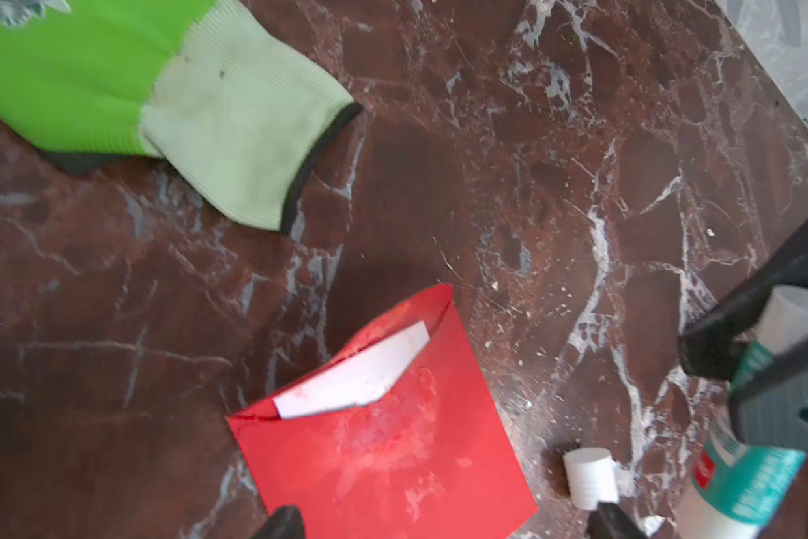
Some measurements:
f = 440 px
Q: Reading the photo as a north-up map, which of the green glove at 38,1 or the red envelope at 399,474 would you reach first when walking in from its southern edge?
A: the red envelope
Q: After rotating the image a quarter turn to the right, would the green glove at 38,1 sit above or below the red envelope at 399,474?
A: above
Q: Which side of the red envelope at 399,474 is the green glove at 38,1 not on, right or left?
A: right
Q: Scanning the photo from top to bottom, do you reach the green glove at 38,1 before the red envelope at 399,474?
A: yes
